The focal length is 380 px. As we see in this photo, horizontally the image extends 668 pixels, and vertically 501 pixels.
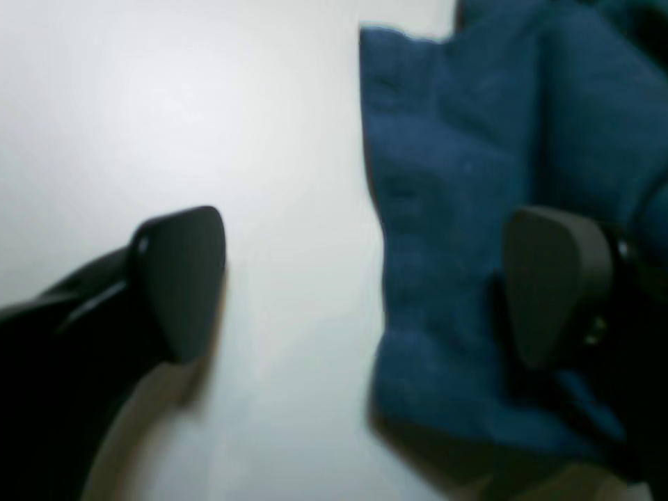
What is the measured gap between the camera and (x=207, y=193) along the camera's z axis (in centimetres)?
14.0

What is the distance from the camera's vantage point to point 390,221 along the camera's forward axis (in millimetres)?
150

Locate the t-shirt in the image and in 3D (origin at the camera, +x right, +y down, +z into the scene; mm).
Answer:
[464,208], at (53, -17, 148)

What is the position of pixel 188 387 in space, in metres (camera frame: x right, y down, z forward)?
(-0.046, 0.044, 0.125)

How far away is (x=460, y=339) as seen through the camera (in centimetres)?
13.7

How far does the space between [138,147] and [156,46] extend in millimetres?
42

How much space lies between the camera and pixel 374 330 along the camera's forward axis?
14.4 centimetres

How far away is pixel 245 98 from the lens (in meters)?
0.153

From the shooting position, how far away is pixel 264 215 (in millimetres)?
143

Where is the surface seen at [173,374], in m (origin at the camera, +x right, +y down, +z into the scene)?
(-0.051, 0.039, 0.124)

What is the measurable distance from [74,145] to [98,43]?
1.56 inches

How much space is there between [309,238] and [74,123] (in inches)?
3.47

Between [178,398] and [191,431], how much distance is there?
11 mm

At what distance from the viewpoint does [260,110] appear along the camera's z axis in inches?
6.02

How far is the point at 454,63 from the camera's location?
173mm
